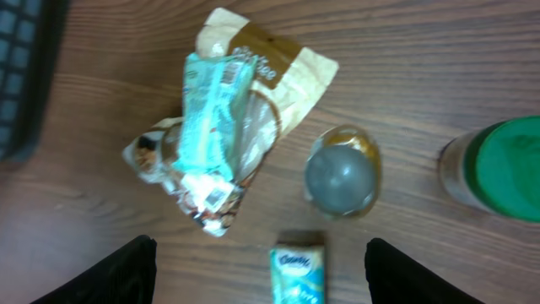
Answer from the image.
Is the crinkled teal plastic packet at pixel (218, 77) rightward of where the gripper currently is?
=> no
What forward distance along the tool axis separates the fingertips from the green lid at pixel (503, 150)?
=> about 3.3 inches
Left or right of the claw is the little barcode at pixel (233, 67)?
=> left
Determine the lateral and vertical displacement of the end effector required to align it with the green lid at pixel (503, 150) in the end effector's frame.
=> 5.8 inches to the right and 0.0 inches up
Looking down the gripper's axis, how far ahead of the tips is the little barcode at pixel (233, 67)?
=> about 8.0 inches
